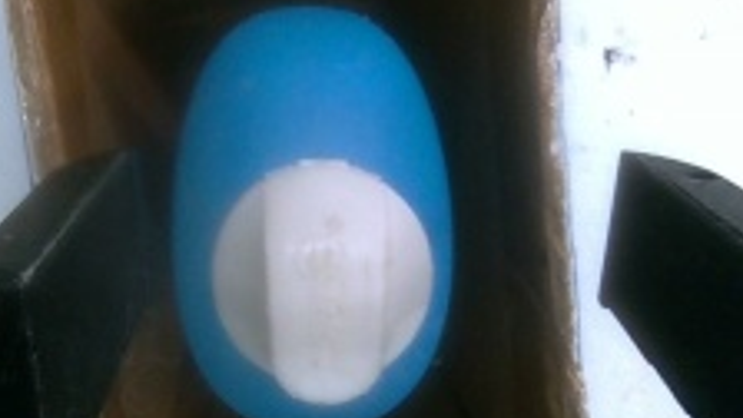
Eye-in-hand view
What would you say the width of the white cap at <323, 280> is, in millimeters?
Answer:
Looks like 31 mm.
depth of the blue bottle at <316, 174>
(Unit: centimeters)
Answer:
Maybe 10.4 cm.
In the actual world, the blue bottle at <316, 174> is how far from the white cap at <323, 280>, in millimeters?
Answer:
roughly 16 mm
